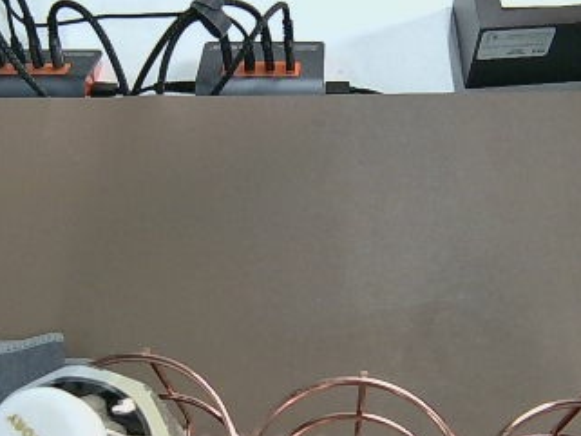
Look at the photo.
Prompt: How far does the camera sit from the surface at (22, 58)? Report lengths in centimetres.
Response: 63.0 centimetres

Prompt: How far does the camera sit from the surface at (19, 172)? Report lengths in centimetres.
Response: 50.2 centimetres

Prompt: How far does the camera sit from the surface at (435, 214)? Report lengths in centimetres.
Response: 47.7 centimetres

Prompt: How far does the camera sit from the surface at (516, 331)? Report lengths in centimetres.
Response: 44.3 centimetres

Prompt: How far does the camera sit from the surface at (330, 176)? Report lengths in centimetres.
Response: 49.1 centimetres

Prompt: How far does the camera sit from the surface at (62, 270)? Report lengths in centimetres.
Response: 47.1 centimetres

